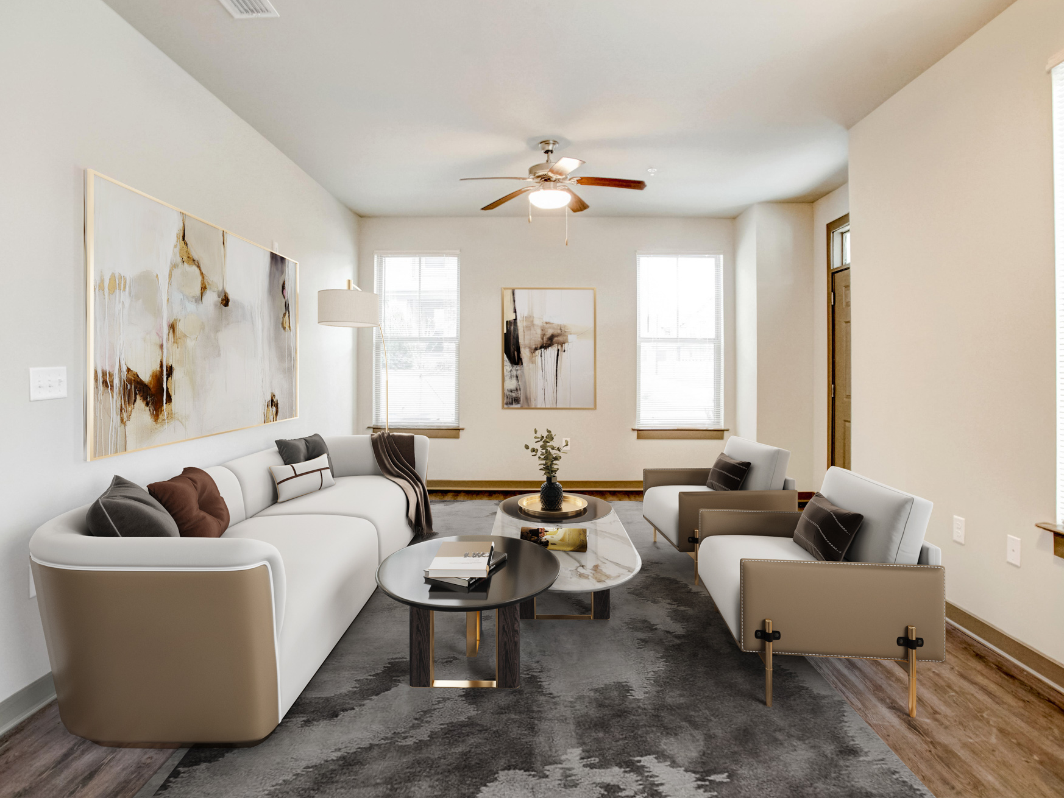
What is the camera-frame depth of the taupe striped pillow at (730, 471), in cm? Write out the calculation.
Edges: (725, 454), (713, 490)
True span across the line of sight: about 25.0 cm
Span in pixels = sqrt((725 - 713)^2 + (490 - 454)^2) = 38 px
Focal length: about 530 px
Depth = focal length * true span / span in pixels = 530 * 25.0 / 38 = 348.7 cm
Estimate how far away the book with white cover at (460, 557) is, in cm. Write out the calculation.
Edges: (432, 559), (489, 560)
True span across the line of sight: about 23.1 cm
Span in pixels = sqrt((489 - 432)^2 + (560 - 559)^2) = 57 px
Depth = focal length * true span / span in pixels = 530 * 23.1 / 57 = 214.8 cm
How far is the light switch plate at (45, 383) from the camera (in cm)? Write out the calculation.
Edges: (29, 383), (66, 383)
True span across the line of sight: about 14.4 cm
Span in pixels = 66 - 29 = 37 px
Depth = focal length * true span / span in pixels = 530 * 14.4 / 37 = 206.3 cm
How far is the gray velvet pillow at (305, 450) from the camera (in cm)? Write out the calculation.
Edges: (278, 452), (326, 445)
True span across the line of sight: about 32.3 cm
Span in pixels = sqrt((326 - 278)^2 + (452 - 445)^2) = 49 px
Depth = focal length * true span / span in pixels = 530 * 32.3 / 49 = 349.4 cm
